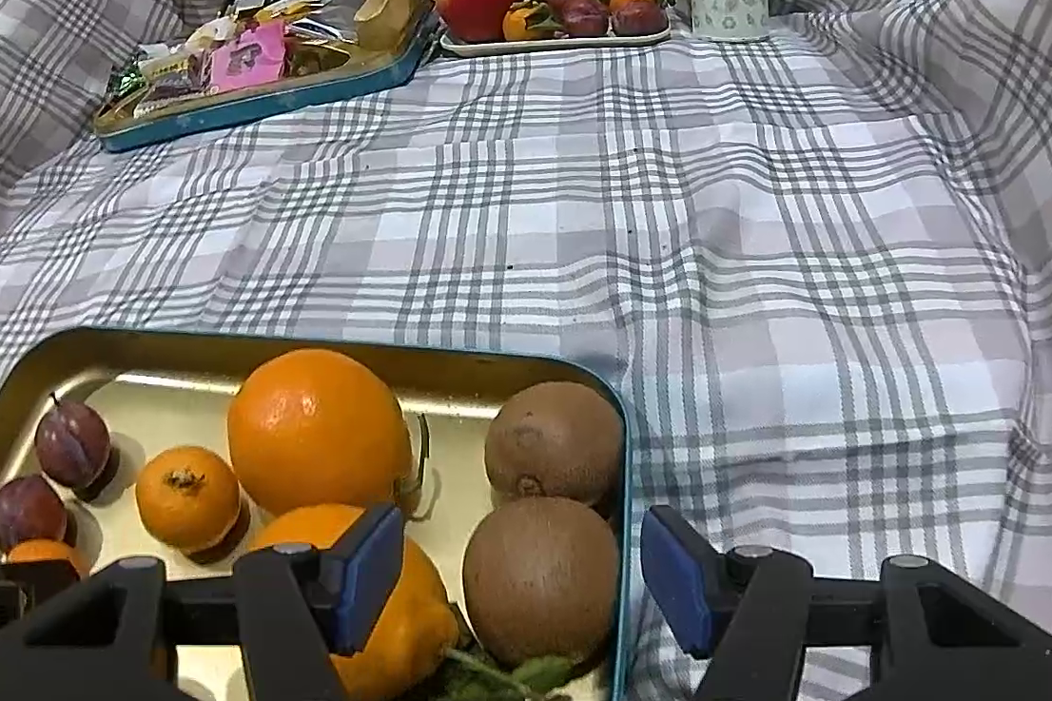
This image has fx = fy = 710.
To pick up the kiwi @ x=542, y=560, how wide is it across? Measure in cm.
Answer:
5.0 cm
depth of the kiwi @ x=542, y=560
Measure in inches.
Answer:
8.6 in
